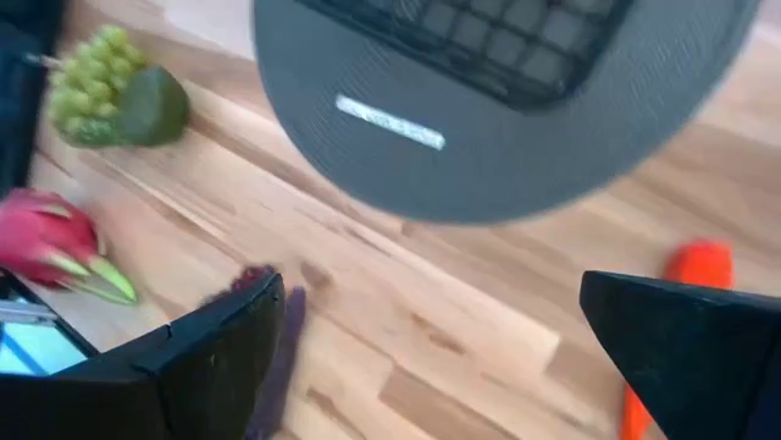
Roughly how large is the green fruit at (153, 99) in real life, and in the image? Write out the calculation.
Physical span ≈ 7.3 cm
Endpoints: (153, 66), (153, 144)
Span in the image = 144 - 66 = 78 px
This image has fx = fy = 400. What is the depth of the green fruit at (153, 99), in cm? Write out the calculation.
Depth = focal length · physical span / span in the image = 400 · 7.3 / 78 = 37.4 cm
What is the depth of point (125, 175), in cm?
44.8
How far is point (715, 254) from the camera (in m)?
0.24
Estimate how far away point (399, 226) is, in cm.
32.6
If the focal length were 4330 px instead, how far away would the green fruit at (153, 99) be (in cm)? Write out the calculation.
Depth = focal length · physical span / span in the image = 4330 · 7.3 / 78 = 405.2 cm
